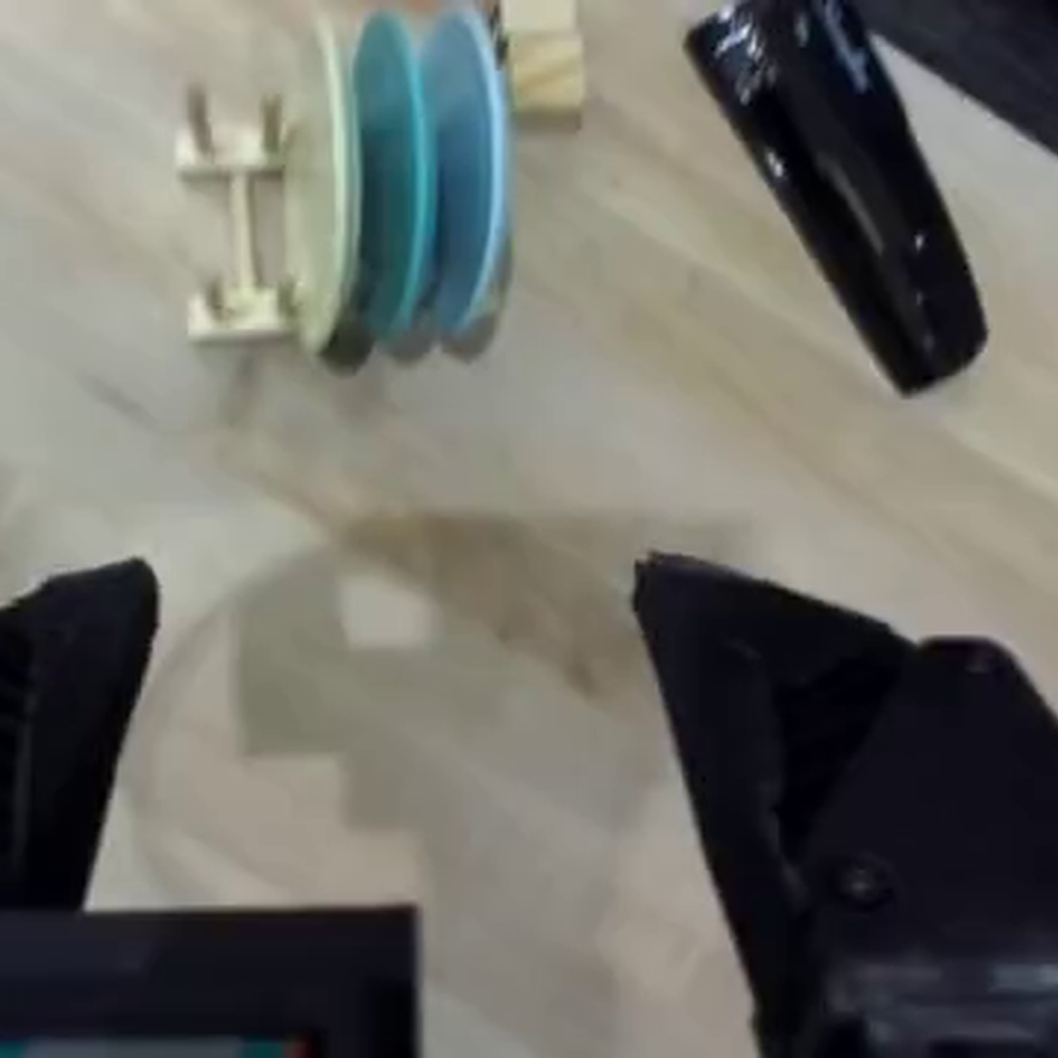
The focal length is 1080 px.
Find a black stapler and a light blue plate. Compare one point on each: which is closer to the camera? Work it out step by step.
Black stapler: pixel (783, 57), depth ~ 42.2 cm
Light blue plate: pixel (465, 74), depth ~ 34.1 cm
Depths: 34.1 < 42.2
Closer to the camera: light blue plate
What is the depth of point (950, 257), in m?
0.42
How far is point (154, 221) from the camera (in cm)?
44.3
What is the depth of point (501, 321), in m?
0.45
